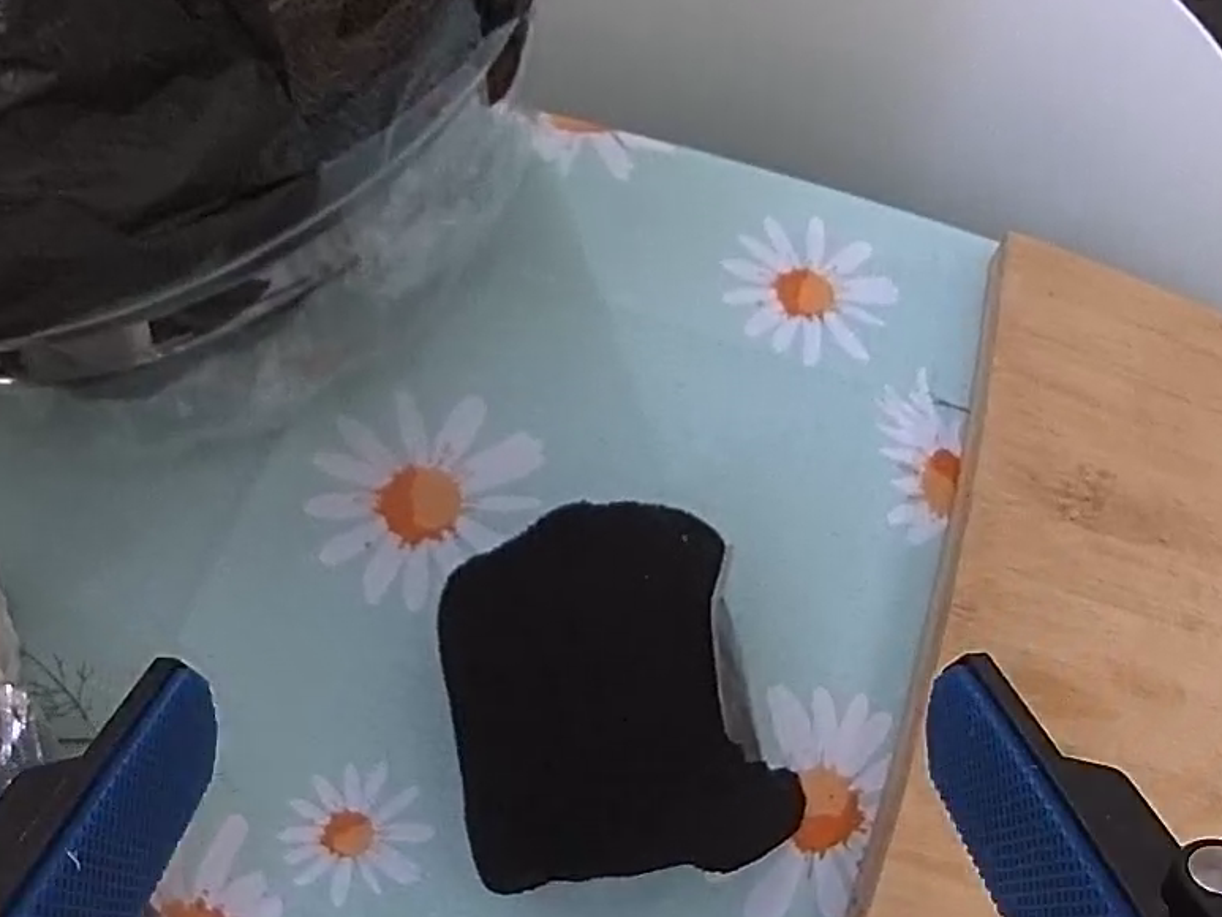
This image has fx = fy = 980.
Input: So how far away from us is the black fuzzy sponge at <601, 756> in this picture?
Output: 7.2 inches
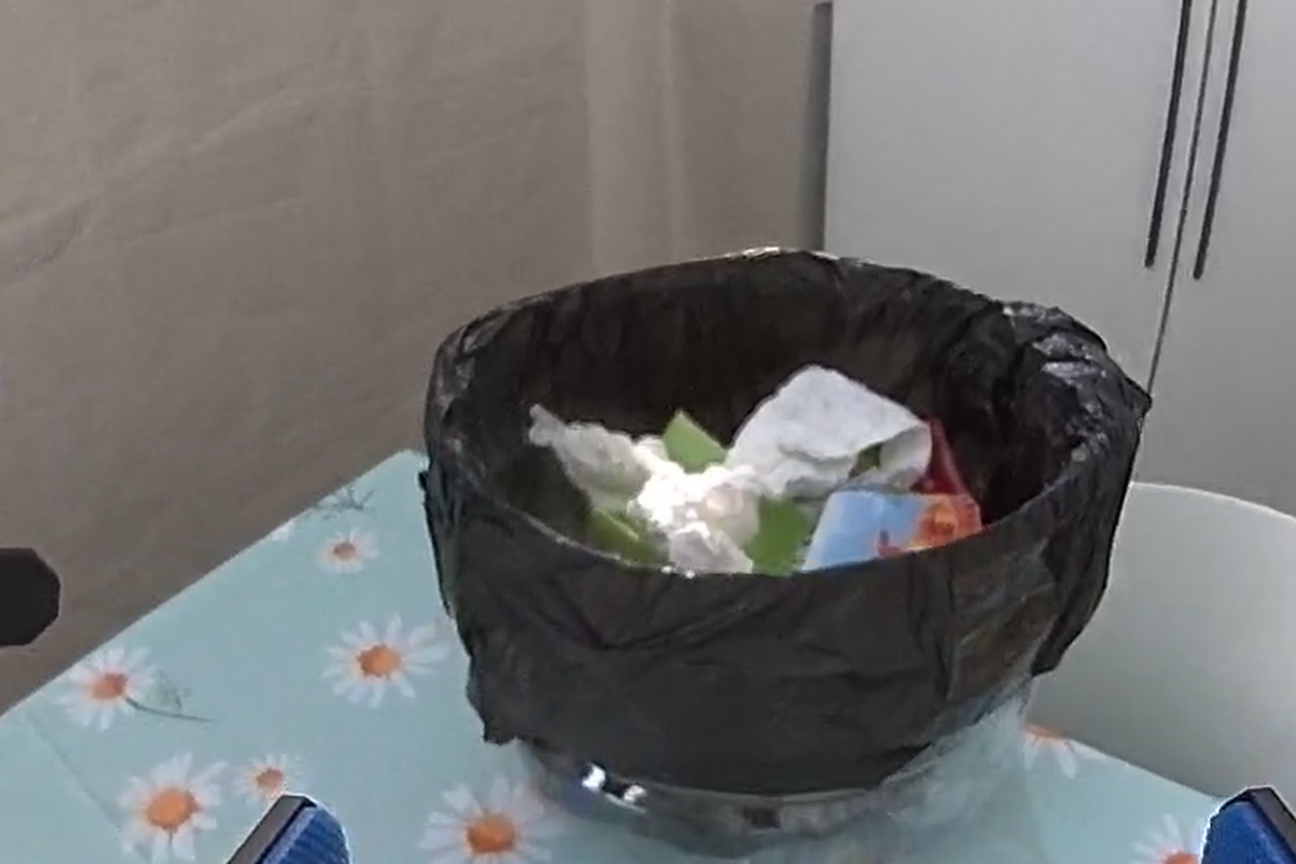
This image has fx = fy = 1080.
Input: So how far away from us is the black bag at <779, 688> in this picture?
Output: 11.9 inches
